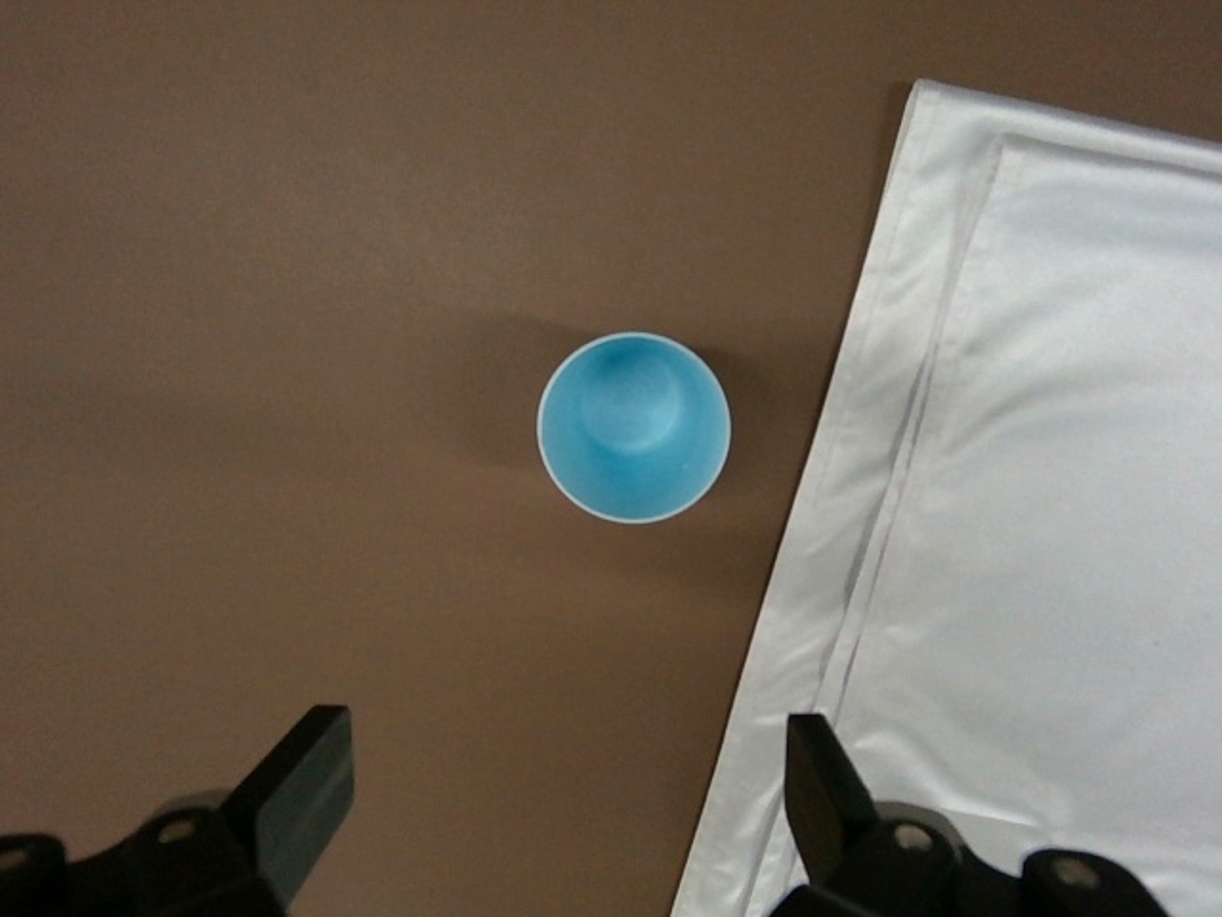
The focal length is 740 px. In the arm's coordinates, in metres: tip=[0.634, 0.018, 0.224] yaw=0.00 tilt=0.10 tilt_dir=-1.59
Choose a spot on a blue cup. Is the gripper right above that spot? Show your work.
Blue cup: at (634, 411)
Spot straight below the gripper: (597, 505)
Gap right in the image ≈ 0.020 m
Gap up in the image ≈ 0.049 m
Image right, in the arm's axes = (cos(yaw), sin(yaw)) = (cos(0.00), sin(0.00)) = (1.000, 0.000)
Image up, in the arm's axes = (-sin(yaw), cos(yaw)) = (0.000, 1.000)
Move = gap right × image right + gap up × image up = 0.020 × (1.000, 0.000) + 0.049 × (0.000, 1.000) = (0.020, 0.049) m
Target = tip + move = (0.634, 0.018) + (0.020, 0.049) = (0.654, 0.067) m
Distance to move = √(0.020² + 0.049²) = 0.053 m
Lined up (within 0.02 m)? 0.053 ≥ 0.02, so no
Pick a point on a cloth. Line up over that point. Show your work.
Cloth: at (1037, 300)
Spot straight below the gripper: (597, 505)
Gap right in the image ≈ 0.217 m
Gap up in the image ≈ 0.099 m
Image right, in the arm's axes = (cos(yaw), sin(yaw)) = (cos(0.00), sin(0.00)) = (1.000, 0.000)
Image up, in the arm's axes = (-sin(yaw), cos(yaw)) = (0.000, 1.000)
Move = gap right × image right + gap up × image up = 0.217 × (1.000, 0.000) + 0.099 × (0.000, 1.000) = (0.217, 0.099) m
Target = tip + move = (0.634, 0.018) + (0.217, 0.099) = (0.851, 0.117) m
Distance to move = √(0.217² + 0.099²) = 0.239 m
Already lined up (within 0.02 m)? 0.239 ≥ 0.02, so no
